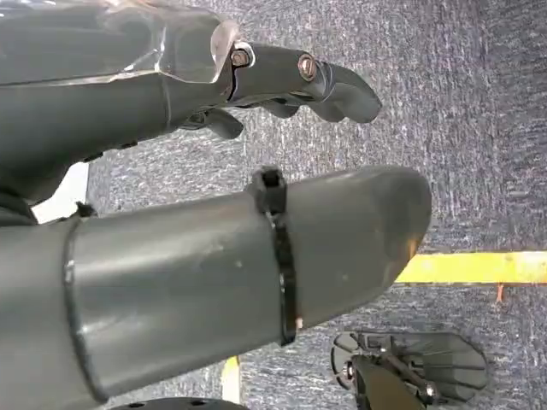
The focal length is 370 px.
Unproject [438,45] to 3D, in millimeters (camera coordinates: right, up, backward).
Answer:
(272, 262, -589)

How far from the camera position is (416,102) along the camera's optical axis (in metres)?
0.59

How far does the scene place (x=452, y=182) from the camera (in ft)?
1.79

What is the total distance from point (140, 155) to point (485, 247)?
2.532ft

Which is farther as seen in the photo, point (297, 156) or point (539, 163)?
point (297, 156)

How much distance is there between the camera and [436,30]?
0.60 metres

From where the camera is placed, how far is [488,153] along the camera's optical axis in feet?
1.72

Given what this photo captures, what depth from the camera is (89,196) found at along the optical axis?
0.99m

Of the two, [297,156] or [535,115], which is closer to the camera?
[535,115]

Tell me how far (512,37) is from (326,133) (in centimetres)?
31.9

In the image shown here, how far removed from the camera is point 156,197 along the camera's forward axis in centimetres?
86.4

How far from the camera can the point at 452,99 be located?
1.853ft

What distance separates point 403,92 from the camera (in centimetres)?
60.8

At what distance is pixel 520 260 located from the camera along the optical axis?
0.48m

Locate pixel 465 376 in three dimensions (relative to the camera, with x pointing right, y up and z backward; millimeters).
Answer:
(267, -239, -494)

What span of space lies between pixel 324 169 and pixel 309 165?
0.101 ft

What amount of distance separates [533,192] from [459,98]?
0.18 m

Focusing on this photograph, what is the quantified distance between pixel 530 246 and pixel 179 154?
69.6 centimetres

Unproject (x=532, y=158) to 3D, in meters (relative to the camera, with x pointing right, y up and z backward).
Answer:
(0.362, 0.065, -0.495)

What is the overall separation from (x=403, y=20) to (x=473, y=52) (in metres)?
0.14
